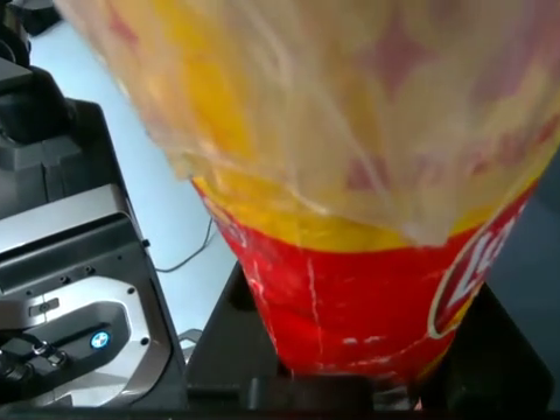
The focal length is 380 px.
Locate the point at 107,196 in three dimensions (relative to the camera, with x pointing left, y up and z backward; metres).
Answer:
(0.204, 0.016, -0.471)

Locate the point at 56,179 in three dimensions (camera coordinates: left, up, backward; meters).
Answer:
(0.273, 0.038, -0.489)

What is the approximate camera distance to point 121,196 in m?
0.476

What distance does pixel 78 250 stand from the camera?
1.454 ft

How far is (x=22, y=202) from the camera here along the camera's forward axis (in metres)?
0.468

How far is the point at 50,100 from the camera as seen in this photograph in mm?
506

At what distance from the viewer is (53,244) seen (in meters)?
0.442

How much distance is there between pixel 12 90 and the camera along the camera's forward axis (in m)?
0.473

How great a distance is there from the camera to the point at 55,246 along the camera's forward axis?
0.442 meters

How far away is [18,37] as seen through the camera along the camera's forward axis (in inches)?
17.19

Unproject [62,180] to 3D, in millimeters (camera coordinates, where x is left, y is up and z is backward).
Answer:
(265, 37, -487)

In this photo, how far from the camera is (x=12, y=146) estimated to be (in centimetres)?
52.1

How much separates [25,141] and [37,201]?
0.353 feet
